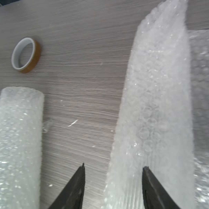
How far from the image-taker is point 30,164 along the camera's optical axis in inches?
8.14

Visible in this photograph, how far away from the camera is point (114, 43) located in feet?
0.762

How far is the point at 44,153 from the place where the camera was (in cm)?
25.7

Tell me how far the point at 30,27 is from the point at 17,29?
6.8 cm

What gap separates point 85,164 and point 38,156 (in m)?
0.085

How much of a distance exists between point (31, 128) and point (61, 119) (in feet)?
0.176

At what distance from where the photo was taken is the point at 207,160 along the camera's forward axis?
0.134 m

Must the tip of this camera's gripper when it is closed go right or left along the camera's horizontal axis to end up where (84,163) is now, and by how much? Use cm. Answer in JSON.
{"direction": "left", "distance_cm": 4.4}

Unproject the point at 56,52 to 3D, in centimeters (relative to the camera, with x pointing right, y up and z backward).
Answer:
(-11.6, 11.8, -30.1)

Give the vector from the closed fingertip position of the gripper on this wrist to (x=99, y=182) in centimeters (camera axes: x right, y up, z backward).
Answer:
(-1.7, -6.8, -9.9)

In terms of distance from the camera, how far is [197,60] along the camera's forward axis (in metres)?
0.156

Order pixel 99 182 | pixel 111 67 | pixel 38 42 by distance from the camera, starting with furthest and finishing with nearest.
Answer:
pixel 38 42, pixel 111 67, pixel 99 182

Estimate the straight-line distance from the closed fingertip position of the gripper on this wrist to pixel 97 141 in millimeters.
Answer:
116

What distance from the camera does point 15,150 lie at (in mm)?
200

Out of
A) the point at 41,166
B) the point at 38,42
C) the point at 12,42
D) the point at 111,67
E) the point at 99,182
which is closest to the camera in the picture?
the point at 99,182

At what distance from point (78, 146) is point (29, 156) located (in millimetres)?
78

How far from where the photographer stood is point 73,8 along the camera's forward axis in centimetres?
30.6

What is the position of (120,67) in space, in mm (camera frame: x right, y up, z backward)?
(30, 63, -215)

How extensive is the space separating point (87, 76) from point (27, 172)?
7.24 inches

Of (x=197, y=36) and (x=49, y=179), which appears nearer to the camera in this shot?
(x=197, y=36)

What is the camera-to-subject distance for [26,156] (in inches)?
8.06

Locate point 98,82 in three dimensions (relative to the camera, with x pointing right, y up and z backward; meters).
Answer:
(-0.011, 0.039, -0.230)

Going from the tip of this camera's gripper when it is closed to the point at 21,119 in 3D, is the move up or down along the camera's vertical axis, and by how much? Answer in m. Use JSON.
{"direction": "up", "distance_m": 0.027}

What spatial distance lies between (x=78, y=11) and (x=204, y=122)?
342mm

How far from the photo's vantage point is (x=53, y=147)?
0.250 meters

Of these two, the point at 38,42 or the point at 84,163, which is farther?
the point at 38,42
